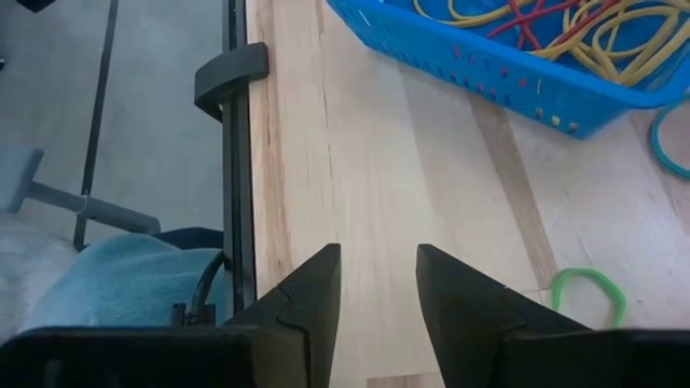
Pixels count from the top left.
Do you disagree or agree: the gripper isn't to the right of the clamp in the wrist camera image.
disagree

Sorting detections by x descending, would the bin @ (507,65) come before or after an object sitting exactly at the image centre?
before

